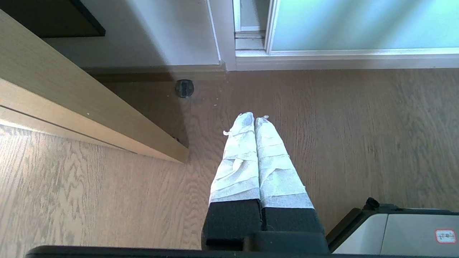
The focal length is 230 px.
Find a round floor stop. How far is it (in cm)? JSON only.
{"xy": [184, 88], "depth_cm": 76.1}
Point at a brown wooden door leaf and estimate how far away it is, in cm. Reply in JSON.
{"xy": [72, 103], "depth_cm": 23.3}
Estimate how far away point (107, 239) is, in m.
0.661
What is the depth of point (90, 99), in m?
0.257
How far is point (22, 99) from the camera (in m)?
0.206
